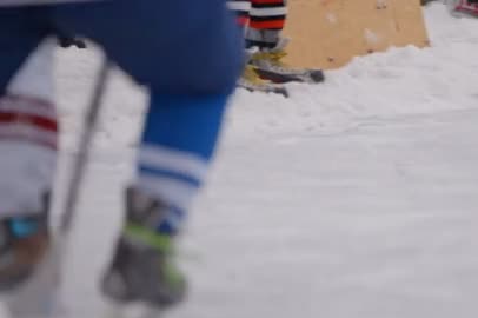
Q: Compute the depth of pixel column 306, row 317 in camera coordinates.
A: It's 129 inches away.
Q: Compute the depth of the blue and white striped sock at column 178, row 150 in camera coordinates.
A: It's 122 inches away.
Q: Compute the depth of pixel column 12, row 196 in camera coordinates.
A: It's 123 inches away.
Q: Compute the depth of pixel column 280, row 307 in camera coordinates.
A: It's 132 inches away.
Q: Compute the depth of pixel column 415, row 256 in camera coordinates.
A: It's 150 inches away.
